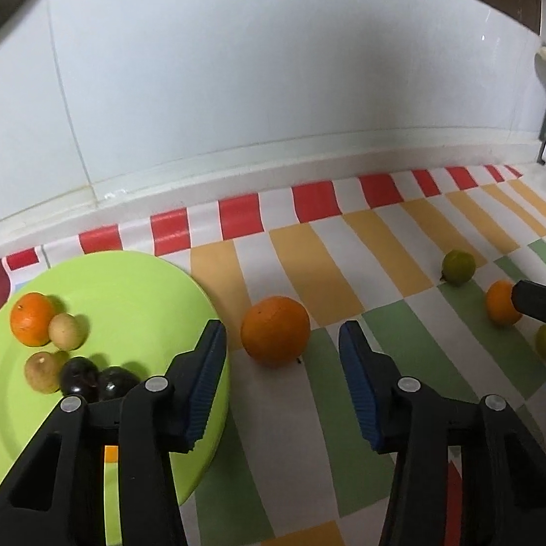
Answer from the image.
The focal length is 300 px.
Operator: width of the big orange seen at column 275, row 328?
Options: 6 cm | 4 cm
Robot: 4 cm
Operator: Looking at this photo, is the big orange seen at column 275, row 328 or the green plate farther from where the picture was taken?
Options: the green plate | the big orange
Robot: the green plate
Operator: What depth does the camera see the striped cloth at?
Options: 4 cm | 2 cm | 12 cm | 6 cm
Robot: 12 cm
